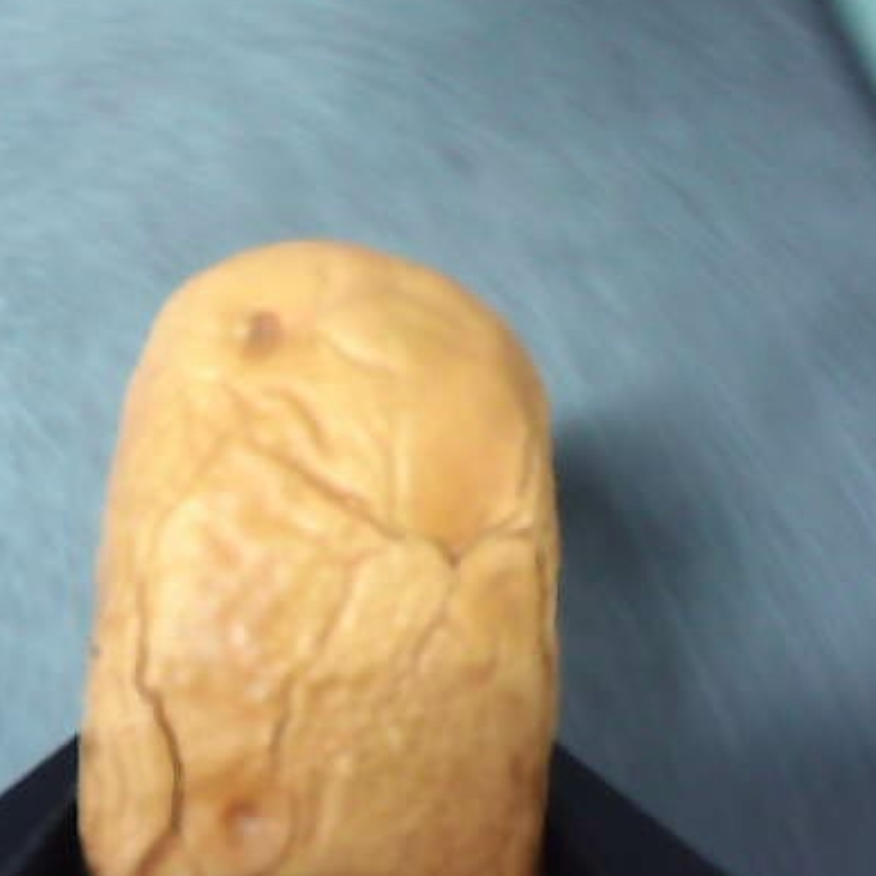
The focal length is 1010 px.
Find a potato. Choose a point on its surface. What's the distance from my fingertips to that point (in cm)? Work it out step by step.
Where the fingertips would meet: pixel (306, 750), depth ≈ 12.3 cm
Potato: pixel (321, 703), depth ≈ 8.4 cm
Ahead = object depth - fingertip depth = 8.4 - 12.3 = -3.9 cm
Right of the fingertips ≈ 0.1 cm
Down from the fingertips ≈ -1.3 cm
Distance = √(ahead² + right² + down²) = √((-3.9)² + 0.1² + (-1.3)²) = 4.1 cm
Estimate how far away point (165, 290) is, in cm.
20.5
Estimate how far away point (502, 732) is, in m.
0.09
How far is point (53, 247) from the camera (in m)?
0.21
